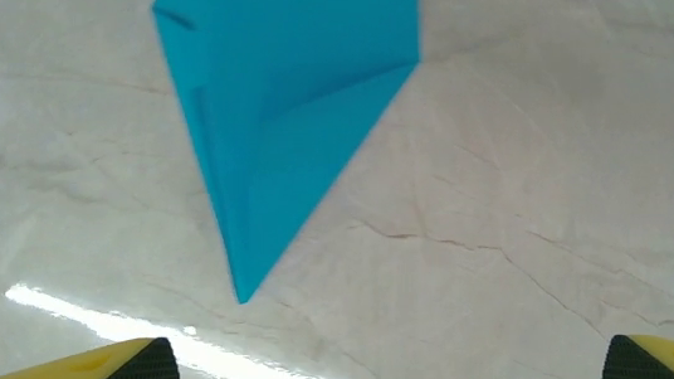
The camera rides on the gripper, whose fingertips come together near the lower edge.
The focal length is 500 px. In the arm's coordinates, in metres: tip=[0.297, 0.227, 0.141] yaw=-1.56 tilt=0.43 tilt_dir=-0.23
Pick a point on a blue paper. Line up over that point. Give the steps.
Blue paper: at (286, 9)
Where the gripper would land: (358, 243)
Gap right in the image ≈ -0.030 m
Gap up in the image ≈ 0.102 m
Image right, in the arm's axes = (cos(yaw), sin(yaw)) = (cos(-1.56), sin(-1.56)) = (0.011, -1.000)
Image up, in the arm's axes = (-sin(yaw), cos(yaw)) = (1.000, 0.011)
Move = gap right × image right + gap up × image up = -0.030 × (0.011, -1.000) + 0.102 × (1.000, 0.011) = (0.102, 0.031) m
Goal = tip + move = (0.297, 0.227) + (0.102, 0.031) = (0.399, 0.258) m
Length of the move = √(0.102² + 0.031²) = 0.107 m
Lined up to begin with (within 0.02 m)? 0.107 ≥ 0.02, so no
